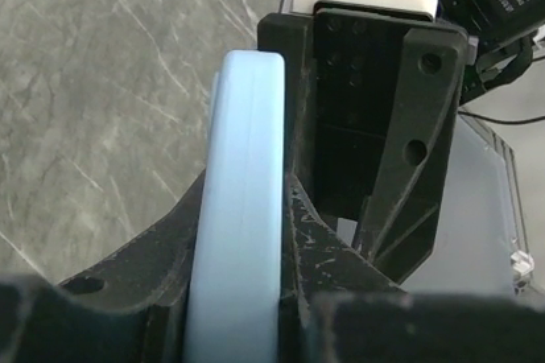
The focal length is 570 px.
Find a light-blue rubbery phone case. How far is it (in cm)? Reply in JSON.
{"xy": [242, 232], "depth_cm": 8.5}
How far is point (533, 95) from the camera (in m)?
1.10
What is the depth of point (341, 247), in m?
0.09
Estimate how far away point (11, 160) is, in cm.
38.9
